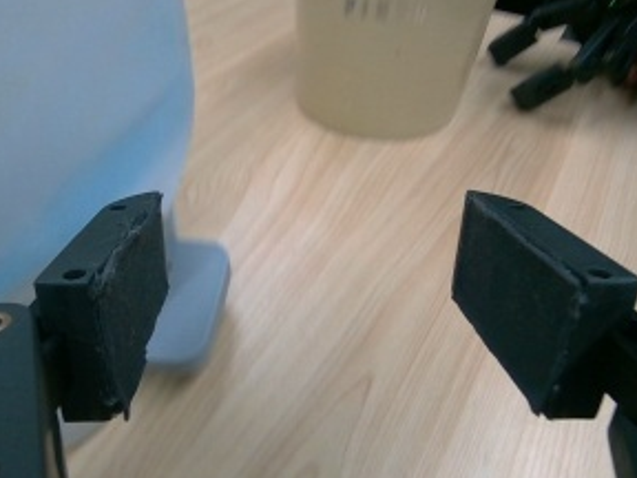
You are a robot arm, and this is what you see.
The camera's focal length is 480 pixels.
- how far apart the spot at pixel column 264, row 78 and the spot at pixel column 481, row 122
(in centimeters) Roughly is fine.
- Looks like 19 centimeters.
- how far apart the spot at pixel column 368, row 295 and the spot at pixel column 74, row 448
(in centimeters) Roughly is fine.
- Looks like 16 centimeters.
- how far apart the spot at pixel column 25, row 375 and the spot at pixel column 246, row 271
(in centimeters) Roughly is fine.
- Looks like 21 centimeters.
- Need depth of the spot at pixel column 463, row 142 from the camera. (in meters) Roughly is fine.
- Approximately 0.38 meters.
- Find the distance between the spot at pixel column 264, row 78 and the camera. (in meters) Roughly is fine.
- It's roughly 0.43 meters from the lens.
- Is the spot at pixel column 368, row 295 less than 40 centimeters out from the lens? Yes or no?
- Yes.
